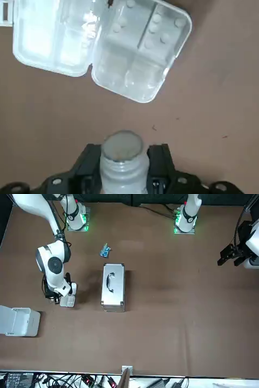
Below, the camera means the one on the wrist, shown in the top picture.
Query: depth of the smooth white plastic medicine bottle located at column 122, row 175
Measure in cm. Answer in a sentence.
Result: The distance from the camera to the smooth white plastic medicine bottle located at column 122, row 175 is 11.2 cm.
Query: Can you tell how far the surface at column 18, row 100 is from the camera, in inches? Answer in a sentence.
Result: From the lens, the surface at column 18, row 100 is about 11.4 in away.
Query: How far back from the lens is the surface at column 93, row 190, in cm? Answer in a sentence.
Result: The distance between the lens and the surface at column 93, row 190 is 11.3 cm.
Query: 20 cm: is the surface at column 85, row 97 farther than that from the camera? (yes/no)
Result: yes
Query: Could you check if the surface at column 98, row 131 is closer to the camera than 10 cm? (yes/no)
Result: no
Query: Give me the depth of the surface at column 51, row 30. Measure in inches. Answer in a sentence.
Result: From the lens, the surface at column 51, row 30 is about 8.1 in away.
